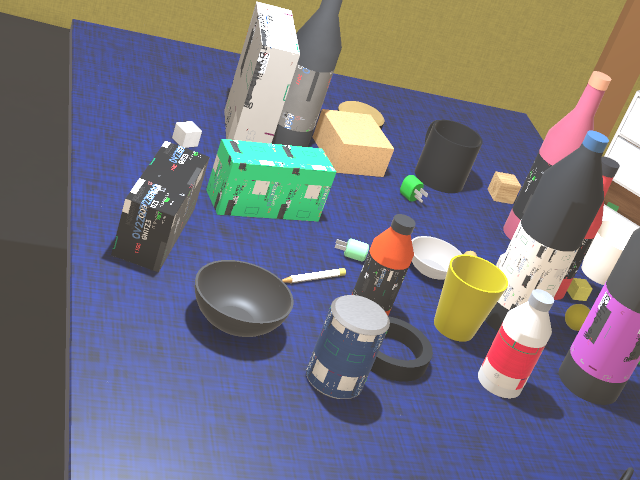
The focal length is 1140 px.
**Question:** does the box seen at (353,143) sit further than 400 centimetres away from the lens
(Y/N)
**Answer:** N

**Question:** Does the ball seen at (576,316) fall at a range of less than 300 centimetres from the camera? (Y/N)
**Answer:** Y

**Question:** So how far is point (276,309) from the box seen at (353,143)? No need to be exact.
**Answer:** 47 centimetres

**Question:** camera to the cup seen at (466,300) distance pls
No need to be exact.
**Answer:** 153 centimetres

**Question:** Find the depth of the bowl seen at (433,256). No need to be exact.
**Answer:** 173 centimetres

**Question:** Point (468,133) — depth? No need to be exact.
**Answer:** 196 centimetres

